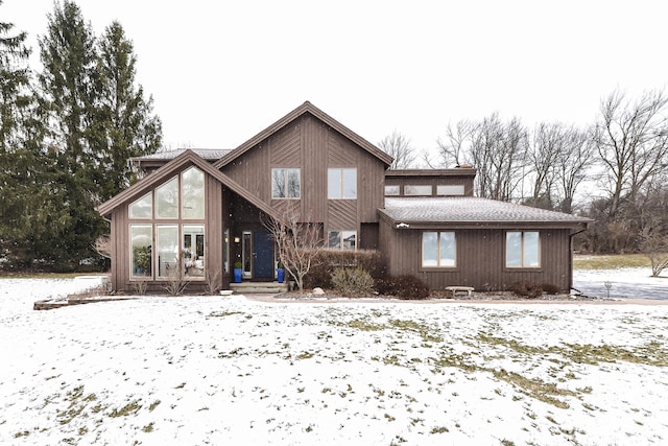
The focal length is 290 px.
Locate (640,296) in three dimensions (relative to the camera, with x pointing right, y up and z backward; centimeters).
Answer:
(1180, -281, -1113)

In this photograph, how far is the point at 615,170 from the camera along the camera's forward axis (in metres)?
31.0

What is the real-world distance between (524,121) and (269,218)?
36.2 m

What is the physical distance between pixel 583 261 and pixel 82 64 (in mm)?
39433

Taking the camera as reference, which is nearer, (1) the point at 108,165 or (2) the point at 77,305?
(2) the point at 77,305

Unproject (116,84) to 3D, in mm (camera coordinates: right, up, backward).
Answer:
(-15472, 9869, -20547)

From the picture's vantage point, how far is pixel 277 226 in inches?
475

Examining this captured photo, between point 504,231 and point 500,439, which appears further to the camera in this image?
point 504,231

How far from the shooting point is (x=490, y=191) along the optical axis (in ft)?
111

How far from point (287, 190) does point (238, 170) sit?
2.44 metres

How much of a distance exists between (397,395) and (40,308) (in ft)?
37.4

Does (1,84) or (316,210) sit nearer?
(316,210)

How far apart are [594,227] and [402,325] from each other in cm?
3291

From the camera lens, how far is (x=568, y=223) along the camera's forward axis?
36.0ft

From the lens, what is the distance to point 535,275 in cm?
1148

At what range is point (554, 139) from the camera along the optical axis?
33.6 m

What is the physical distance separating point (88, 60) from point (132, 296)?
1922 centimetres

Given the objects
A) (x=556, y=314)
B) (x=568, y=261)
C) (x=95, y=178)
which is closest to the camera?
(x=556, y=314)

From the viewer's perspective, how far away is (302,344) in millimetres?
5895

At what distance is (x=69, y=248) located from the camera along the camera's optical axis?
722 inches

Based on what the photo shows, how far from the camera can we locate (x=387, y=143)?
3703cm

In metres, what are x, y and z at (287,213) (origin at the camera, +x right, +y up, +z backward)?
(-2.08, 0.42, -12.95)

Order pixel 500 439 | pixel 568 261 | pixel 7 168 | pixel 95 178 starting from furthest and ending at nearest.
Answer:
pixel 95 178
pixel 7 168
pixel 568 261
pixel 500 439
